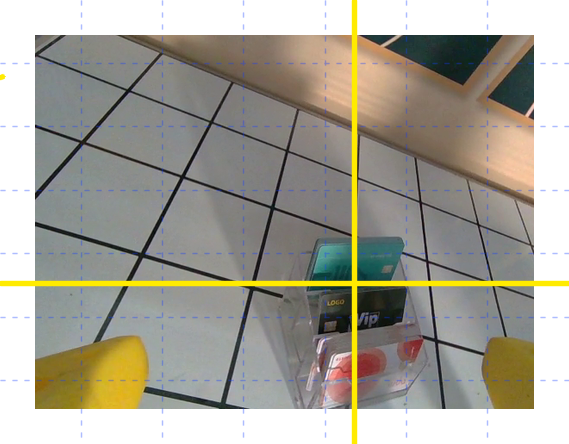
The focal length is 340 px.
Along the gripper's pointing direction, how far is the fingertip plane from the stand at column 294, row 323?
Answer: About 14.5 centimeters, forward only.
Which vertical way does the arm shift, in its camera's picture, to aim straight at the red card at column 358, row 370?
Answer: Shift down, then it points at the red card at column 358, row 370.
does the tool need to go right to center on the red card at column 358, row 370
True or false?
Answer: True.
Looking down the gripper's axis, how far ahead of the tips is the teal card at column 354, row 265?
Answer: Estimated 18.0 centimeters.
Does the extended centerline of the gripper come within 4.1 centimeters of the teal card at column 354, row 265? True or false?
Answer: False.
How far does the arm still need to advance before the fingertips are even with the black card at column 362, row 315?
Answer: That'd be 15.5 centimeters.
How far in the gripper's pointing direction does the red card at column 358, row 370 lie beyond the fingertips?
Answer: I'd say 11.8 centimeters.
